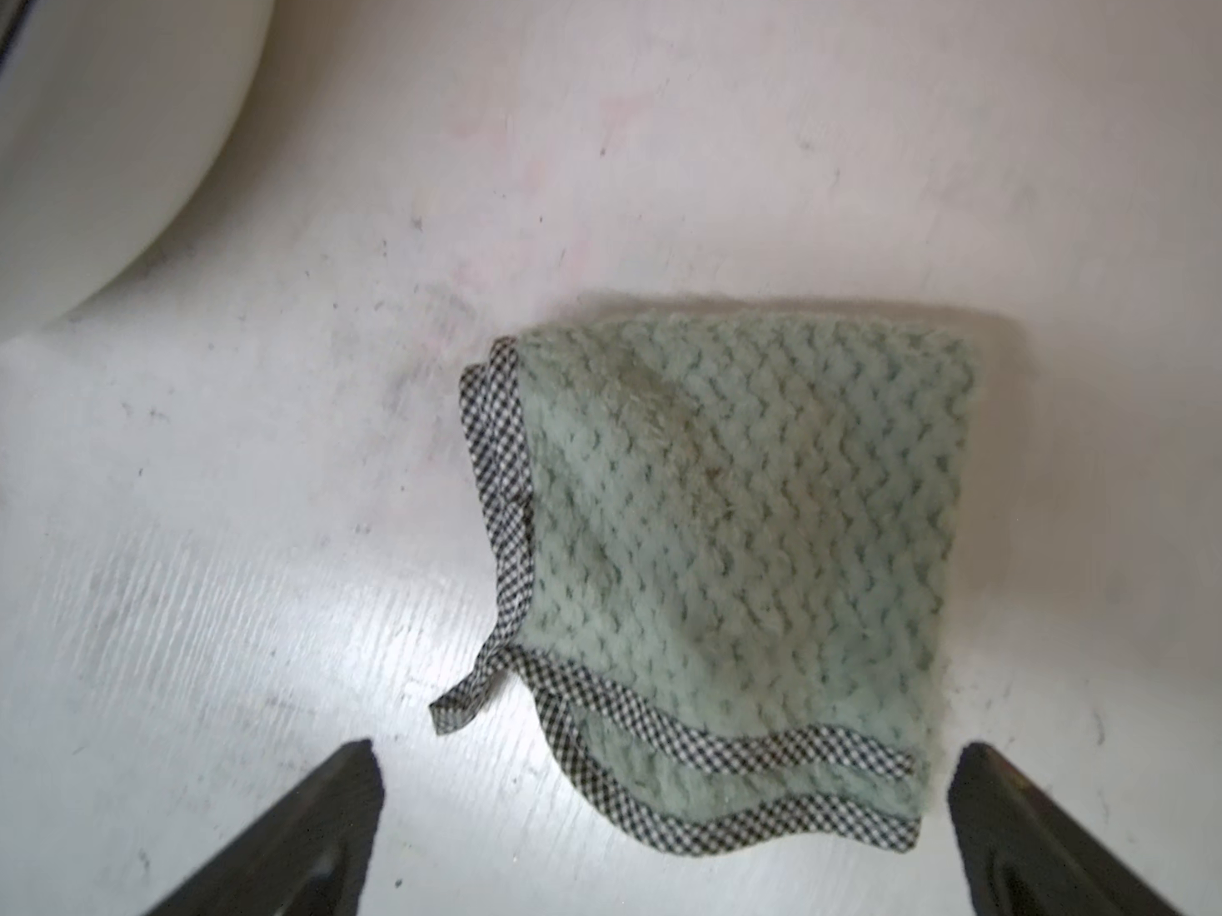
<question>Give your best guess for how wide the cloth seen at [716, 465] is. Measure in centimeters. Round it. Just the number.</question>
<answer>12</answer>
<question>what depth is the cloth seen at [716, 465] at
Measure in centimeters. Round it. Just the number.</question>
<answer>14</answer>
